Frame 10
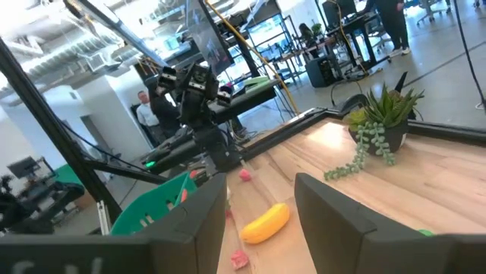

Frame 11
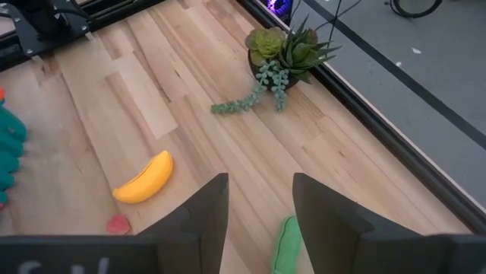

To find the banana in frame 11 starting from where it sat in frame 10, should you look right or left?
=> left
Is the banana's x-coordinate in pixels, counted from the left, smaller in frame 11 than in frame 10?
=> yes
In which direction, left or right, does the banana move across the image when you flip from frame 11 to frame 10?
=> right
